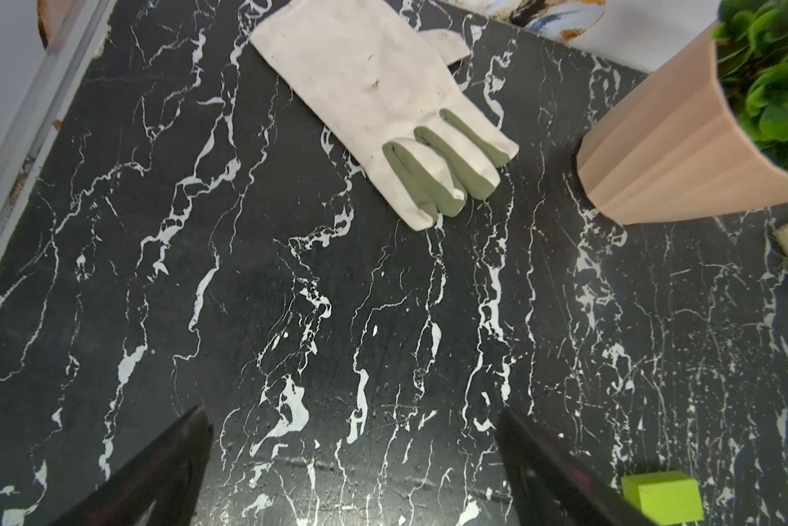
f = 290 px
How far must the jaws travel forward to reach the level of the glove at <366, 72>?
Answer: 27.4 cm
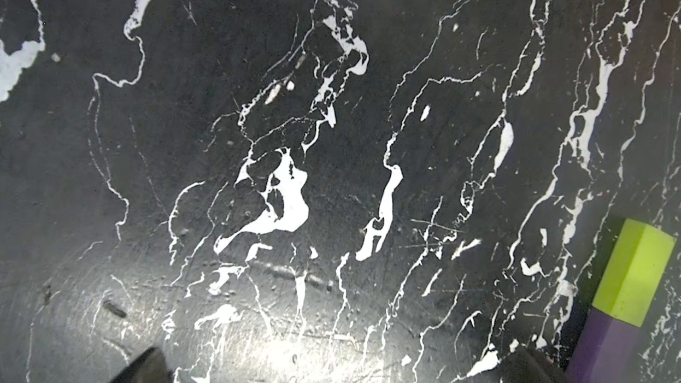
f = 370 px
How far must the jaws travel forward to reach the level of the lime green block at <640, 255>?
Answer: 12.2 cm
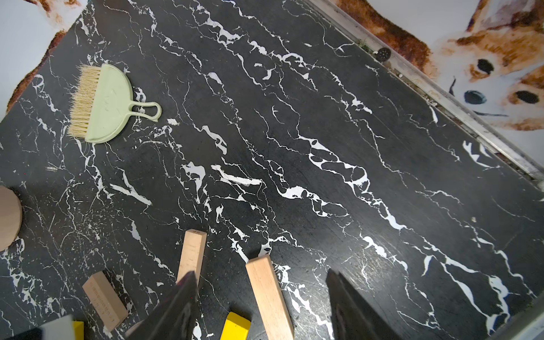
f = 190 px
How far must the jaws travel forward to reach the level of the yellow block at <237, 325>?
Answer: 6.5 cm
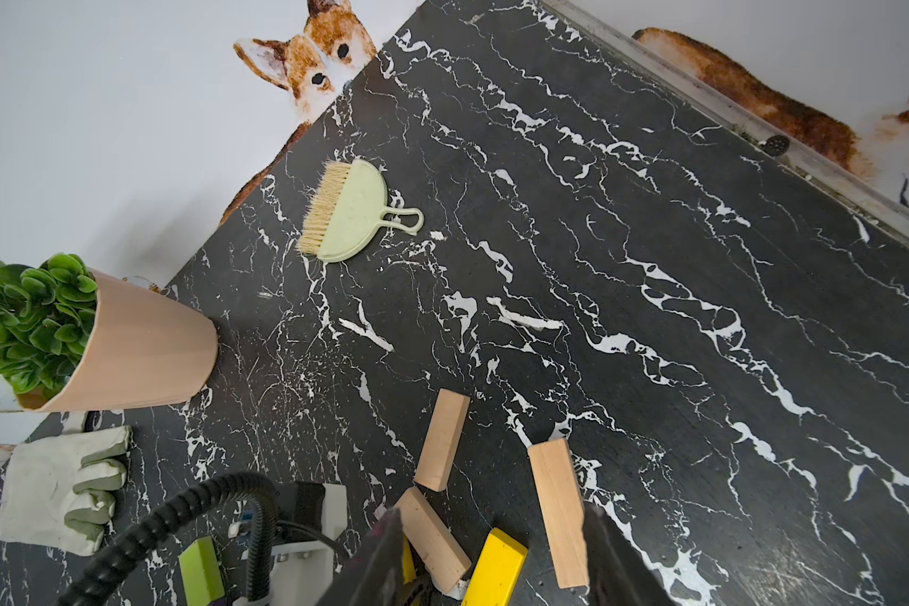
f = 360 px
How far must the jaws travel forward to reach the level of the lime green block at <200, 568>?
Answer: 15.2 cm
